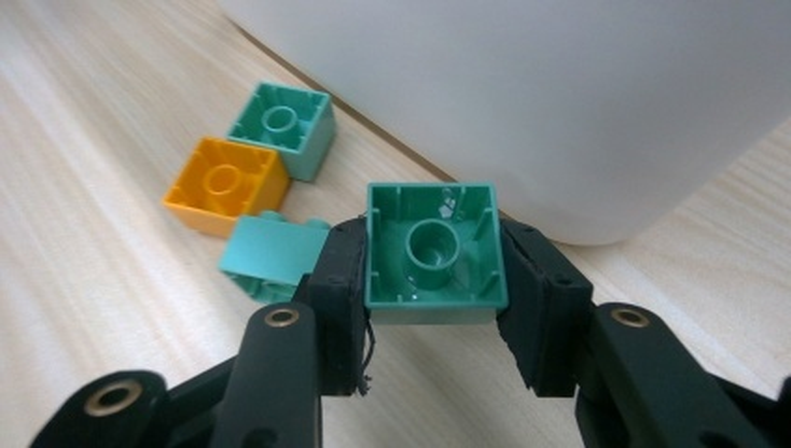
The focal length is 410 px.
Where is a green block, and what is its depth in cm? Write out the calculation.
Position in the image: (435, 273)
Opposite edges: (436, 183), (436, 322)
Span in the image = 322 - 183 = 139 px
Actual span ≈ 3.3 cm
Distance from the camera = focal length × actual span / span in the image = 410 × 3.3 / 139 = 9.7 cm
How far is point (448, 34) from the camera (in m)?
0.103
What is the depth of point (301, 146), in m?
0.150
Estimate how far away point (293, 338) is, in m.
0.063
